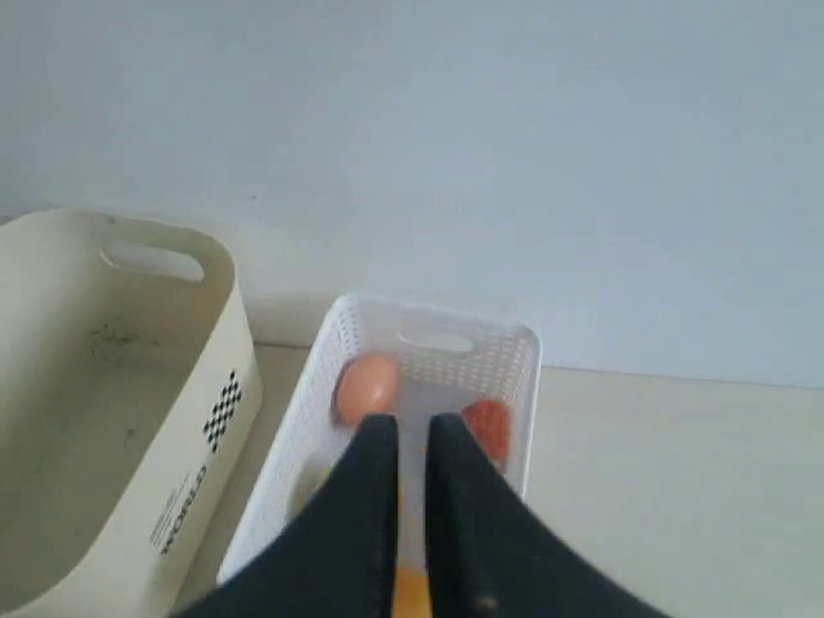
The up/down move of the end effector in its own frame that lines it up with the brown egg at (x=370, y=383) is 15.2 cm down.
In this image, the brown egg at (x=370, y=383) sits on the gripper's left.
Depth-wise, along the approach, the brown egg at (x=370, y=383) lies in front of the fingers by 30.2 cm.
